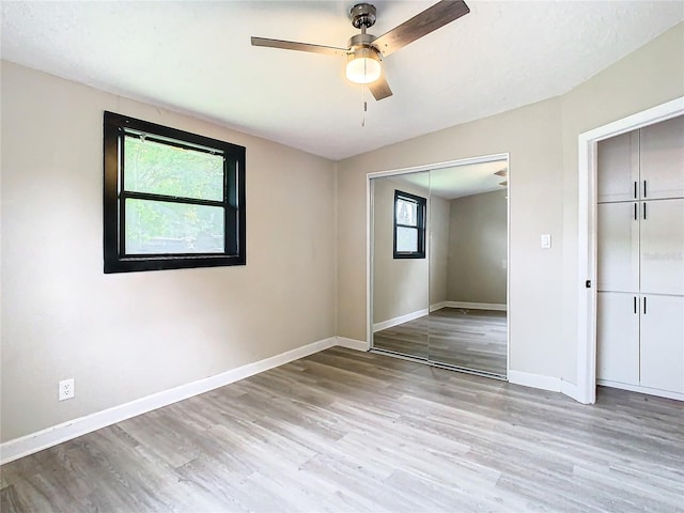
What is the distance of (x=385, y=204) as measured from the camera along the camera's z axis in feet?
14.3

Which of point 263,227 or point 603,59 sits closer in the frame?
point 603,59

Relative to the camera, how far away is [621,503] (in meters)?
1.69

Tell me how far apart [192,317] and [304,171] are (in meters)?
2.04

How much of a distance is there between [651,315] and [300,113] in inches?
136

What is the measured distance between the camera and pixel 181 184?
2.96 metres

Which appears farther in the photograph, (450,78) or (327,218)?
(327,218)

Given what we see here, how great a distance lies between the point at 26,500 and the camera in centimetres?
176

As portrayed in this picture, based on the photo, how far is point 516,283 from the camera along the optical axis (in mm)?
3277

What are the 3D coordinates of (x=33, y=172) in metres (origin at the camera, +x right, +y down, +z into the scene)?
(-1.93, -0.52, 2.19)

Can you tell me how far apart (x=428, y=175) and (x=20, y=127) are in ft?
11.2

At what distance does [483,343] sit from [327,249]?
2.12 m

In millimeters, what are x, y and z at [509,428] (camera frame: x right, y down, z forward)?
(1157, 1186, 2424)

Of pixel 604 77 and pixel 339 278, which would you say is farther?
pixel 339 278

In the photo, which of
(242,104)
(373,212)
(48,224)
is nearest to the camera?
(48,224)

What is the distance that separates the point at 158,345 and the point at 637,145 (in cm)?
433

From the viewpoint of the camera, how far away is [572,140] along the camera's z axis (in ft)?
9.45

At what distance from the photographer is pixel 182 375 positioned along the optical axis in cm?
296

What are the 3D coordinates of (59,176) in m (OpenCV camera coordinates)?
(-1.85, -0.52, 2.29)

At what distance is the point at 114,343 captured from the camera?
2549mm

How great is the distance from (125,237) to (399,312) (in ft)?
10.2

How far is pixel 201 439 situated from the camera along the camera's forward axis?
90.9 inches

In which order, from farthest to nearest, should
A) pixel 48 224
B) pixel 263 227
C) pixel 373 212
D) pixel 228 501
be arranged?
pixel 373 212 > pixel 263 227 > pixel 48 224 > pixel 228 501
